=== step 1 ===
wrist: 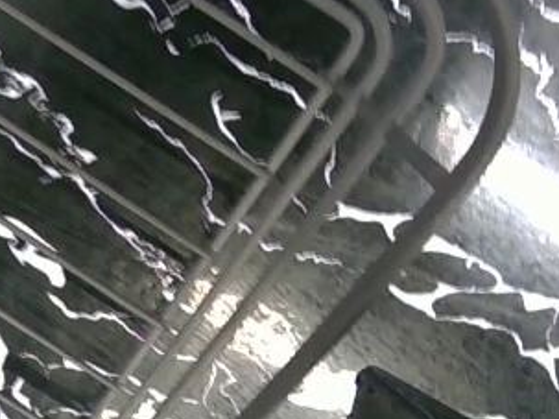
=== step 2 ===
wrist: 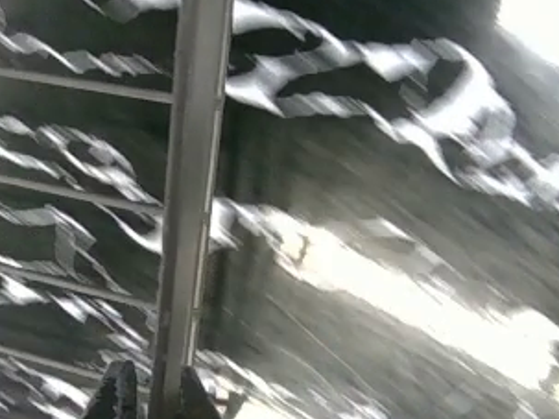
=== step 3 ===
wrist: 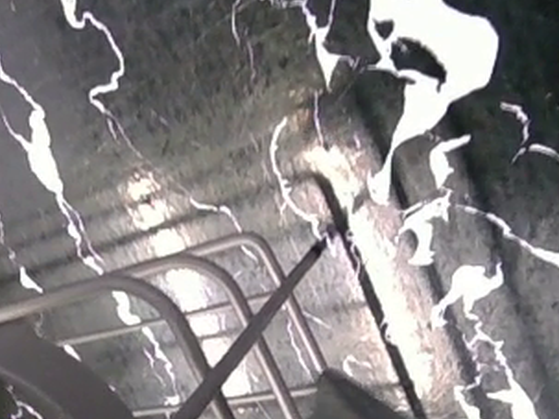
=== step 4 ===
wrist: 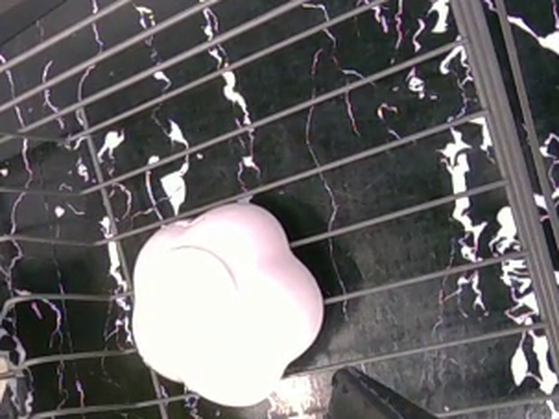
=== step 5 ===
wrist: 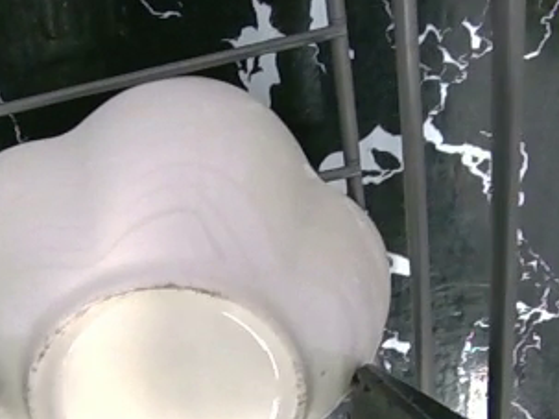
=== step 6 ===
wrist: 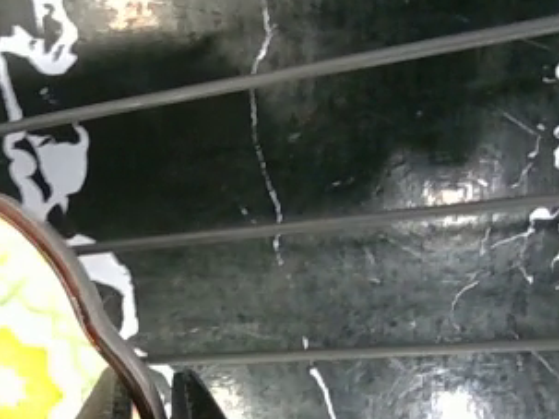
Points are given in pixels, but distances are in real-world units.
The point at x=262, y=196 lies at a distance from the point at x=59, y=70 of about 5.4 centimetres.
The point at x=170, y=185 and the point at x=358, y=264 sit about 4.8 centimetres from each other.
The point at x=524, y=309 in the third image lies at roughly 19.1 centimetres from the camera.
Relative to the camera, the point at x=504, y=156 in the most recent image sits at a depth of 15.6 centimetres.
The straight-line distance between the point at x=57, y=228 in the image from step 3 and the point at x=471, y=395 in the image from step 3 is 14.1 centimetres.
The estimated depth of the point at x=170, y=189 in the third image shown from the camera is 21.8 centimetres.
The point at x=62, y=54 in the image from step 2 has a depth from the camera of 20.2 centimetres.
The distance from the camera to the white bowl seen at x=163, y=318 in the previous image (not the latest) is 12.1 centimetres.
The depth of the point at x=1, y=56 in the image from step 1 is 22.7 centimetres.
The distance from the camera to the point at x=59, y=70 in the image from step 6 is 16.3 centimetres.
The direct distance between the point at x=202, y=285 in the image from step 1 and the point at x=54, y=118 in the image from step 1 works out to 7.4 centimetres.
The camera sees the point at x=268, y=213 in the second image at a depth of 20.9 centimetres.
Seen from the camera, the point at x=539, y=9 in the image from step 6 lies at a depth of 14.3 centimetres.
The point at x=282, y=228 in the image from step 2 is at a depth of 21.0 centimetres.
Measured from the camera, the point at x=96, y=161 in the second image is 21.3 centimetres away.
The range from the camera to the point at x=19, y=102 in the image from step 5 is 16.6 centimetres.
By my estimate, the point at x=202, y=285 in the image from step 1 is 24.6 centimetres from the camera.
